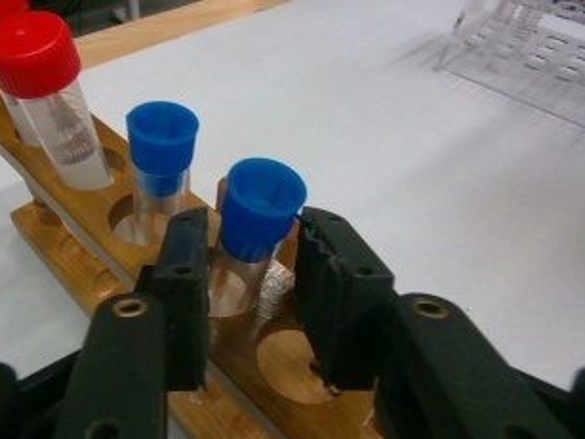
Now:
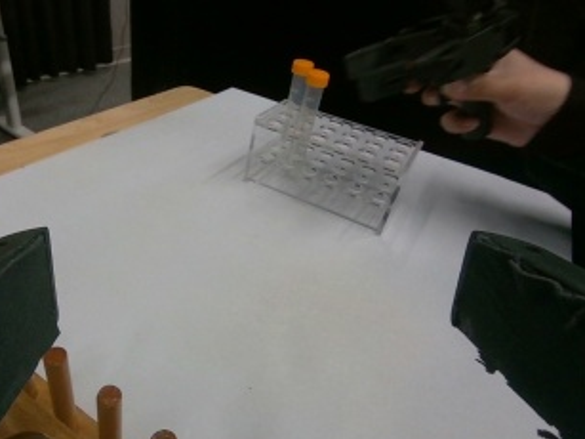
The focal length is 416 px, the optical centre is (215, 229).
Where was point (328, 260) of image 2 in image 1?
[554, 173]
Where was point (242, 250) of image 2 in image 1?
[439, 150]
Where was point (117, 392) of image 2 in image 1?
hidden
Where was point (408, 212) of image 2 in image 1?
out of view
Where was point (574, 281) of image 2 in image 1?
on the gripper
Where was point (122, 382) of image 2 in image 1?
hidden
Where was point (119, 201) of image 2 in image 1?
[286, 81]
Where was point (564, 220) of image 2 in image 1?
out of view
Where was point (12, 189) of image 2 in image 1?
[169, 60]
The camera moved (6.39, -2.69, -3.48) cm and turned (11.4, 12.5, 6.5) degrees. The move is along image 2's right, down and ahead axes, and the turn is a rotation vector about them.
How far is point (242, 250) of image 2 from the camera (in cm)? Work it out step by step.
Same point in image 1: (439, 150)
Lens distortion: small
Corrected for the turn = (439, 150) rotated by (-11.4, -12.5, -6.5) degrees = (325, 219)
Shift in x = 325 - 242 = 83 px
Pixels from centre = 325 - 215 = 110 px
Depth = (focal length * move right - pixels from centre * move ahead) / shift = (416 * 6.39 - 110 * (-3.48)) / 83 = (2658.24 - (-382.8)) / 83 = 3041.04 / 83 = 36.6 cm
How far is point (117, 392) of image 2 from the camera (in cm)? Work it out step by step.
Same point in image 1: hidden, so can't triangulate
Depth ~ 16.7 cm
